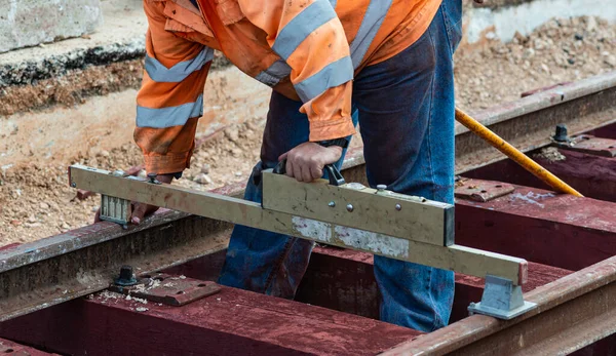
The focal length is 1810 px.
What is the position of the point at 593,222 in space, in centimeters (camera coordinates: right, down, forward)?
(109, 17, 690)

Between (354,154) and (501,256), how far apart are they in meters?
2.95

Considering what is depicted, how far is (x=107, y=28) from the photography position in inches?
412

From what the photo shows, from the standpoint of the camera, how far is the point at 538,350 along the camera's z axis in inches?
208

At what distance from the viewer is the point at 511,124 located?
9012 mm

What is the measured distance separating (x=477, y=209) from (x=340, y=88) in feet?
7.72

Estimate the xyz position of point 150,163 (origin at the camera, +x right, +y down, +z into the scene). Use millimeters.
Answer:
(-536, -49, 6174)

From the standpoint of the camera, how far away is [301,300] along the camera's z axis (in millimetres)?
6843

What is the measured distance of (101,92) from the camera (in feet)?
32.2

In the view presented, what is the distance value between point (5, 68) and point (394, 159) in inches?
143

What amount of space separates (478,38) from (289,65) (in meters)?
8.55

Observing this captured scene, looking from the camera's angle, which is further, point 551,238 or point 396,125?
point 551,238

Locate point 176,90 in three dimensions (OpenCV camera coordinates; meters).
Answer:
(-0.43, -0.29, 5.93)

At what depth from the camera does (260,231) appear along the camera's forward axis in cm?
653

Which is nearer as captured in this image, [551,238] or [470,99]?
[551,238]

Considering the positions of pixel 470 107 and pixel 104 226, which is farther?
pixel 470 107

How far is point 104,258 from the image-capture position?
6180 millimetres

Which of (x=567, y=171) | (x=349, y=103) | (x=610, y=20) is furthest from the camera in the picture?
(x=610, y=20)

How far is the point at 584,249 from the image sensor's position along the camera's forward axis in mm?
6855

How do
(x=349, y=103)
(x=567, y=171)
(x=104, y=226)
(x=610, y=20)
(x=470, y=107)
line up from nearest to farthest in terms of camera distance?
1. (x=349, y=103)
2. (x=104, y=226)
3. (x=567, y=171)
4. (x=470, y=107)
5. (x=610, y=20)

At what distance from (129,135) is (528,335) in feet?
17.1

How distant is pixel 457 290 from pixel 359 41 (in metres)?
1.25

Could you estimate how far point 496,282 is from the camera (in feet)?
16.4
